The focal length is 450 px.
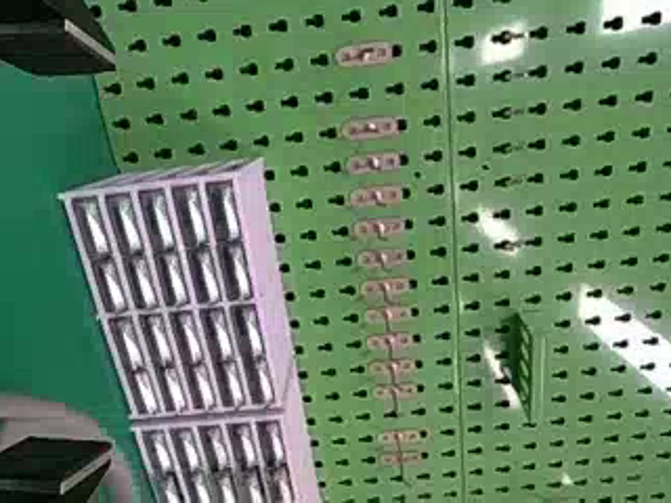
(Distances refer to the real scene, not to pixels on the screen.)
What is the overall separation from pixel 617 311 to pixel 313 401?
20.97 inches

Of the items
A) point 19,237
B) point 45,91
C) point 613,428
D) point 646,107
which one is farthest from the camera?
point 613,428

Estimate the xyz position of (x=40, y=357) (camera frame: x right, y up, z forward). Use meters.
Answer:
(-0.329, -0.118, 0.504)

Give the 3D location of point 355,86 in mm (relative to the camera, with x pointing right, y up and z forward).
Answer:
(28, 229, 631)

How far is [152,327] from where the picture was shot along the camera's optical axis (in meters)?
0.593

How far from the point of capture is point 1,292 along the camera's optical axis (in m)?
0.453

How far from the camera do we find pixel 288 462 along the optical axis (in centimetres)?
64.8

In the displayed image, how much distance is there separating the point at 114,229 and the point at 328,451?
555mm

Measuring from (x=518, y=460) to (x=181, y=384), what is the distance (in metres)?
0.626

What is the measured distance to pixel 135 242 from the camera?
1.805 feet

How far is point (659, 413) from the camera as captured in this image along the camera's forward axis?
79.3 centimetres

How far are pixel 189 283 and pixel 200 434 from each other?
23.1cm

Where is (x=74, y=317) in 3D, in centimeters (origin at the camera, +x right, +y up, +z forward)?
(-32.1, -8.1, 55.7)

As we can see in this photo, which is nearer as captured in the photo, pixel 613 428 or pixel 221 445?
pixel 221 445

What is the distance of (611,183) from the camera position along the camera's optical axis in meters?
0.665

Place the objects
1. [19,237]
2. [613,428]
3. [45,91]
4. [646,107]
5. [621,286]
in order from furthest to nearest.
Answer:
[613,428] > [621,286] > [646,107] > [45,91] > [19,237]

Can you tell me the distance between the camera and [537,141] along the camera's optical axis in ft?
2.202

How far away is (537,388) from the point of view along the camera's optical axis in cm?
70.0

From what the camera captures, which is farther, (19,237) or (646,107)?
(646,107)

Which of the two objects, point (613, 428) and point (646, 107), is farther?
point (613, 428)

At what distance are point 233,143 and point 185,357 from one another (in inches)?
12.46

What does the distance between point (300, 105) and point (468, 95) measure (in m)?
0.236

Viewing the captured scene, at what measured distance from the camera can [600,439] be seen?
81.2 cm
